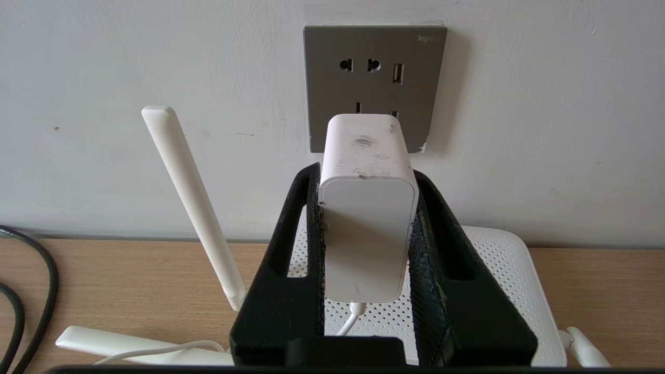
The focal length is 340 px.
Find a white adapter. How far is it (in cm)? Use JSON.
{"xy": [366, 207], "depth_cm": 10.3}
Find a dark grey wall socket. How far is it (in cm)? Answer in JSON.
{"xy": [374, 62], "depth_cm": 20.5}
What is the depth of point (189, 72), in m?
0.22
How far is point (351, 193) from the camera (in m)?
0.10
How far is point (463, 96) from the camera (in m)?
0.22
